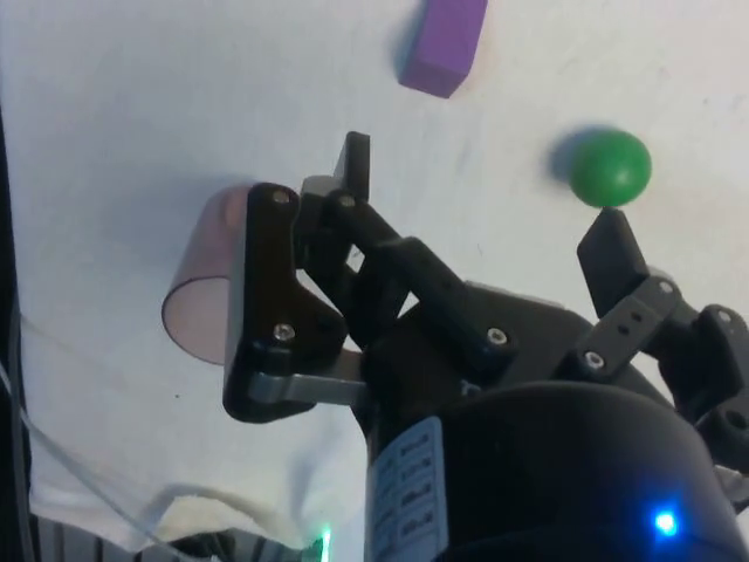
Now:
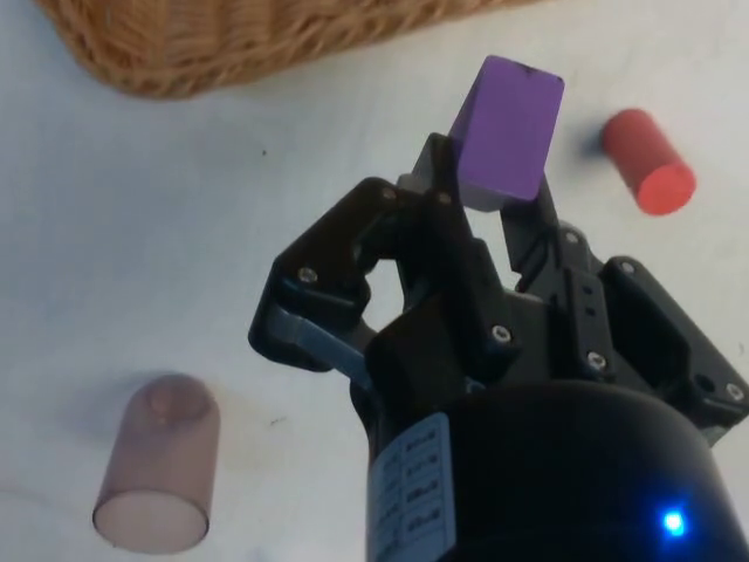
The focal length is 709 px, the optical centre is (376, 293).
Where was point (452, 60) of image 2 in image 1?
out of view
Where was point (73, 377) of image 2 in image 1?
[141, 180]
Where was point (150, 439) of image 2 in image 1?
[224, 235]
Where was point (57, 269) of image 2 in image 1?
[128, 34]
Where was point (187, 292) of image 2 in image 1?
[270, 72]
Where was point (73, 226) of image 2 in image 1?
out of view
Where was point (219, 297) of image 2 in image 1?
[305, 82]
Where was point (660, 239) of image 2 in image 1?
out of view
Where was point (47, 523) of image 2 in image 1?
[107, 364]
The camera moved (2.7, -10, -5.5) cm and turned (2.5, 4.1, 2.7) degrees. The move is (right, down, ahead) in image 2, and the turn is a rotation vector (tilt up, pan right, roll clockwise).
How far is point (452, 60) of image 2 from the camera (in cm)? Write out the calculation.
In image 1: out of view, so can't triangulate
Depth: about 36.5 cm
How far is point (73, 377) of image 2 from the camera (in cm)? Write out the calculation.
In image 1: (141, 180)
Lens distortion: small
Without the rotation = (141, 180) rotated by (-2.5, -4.1, -2.7) degrees = (80, 222)
Parallax in y = 222 - 377 = -155 px
Pixels from centre = 222 - 293 = -71 px
Depth = (focal length * move down - pixels from centre * move ahead) / parallax = (709 * (-10) - (-71) * (-5.5)) / (-155) = (-7090 - 390.5) / (-155) = -7480.5 / (-155) = 48.3 cm
